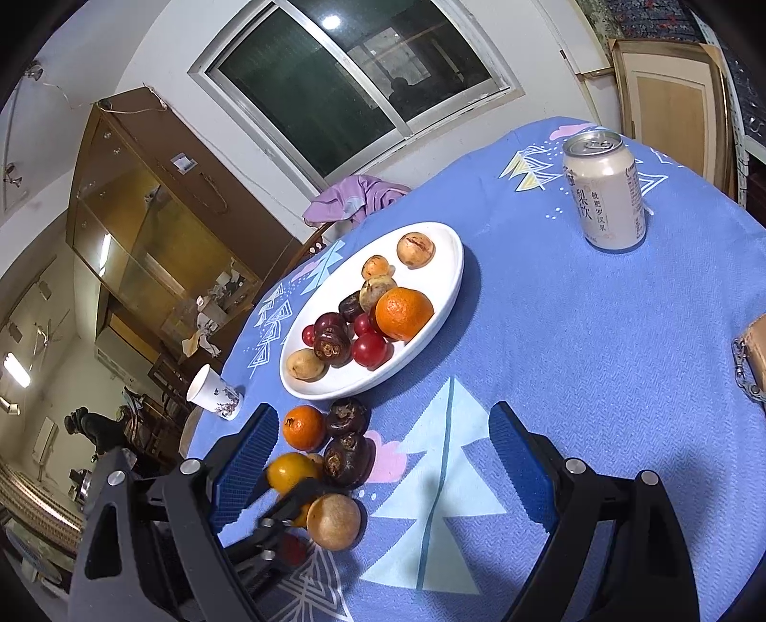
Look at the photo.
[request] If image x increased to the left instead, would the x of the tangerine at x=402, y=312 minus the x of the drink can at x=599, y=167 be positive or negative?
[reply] Positive.
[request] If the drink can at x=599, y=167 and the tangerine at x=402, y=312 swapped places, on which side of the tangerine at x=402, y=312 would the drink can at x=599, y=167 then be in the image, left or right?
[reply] Left.
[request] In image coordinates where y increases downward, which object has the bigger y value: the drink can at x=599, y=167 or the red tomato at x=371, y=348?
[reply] The red tomato.
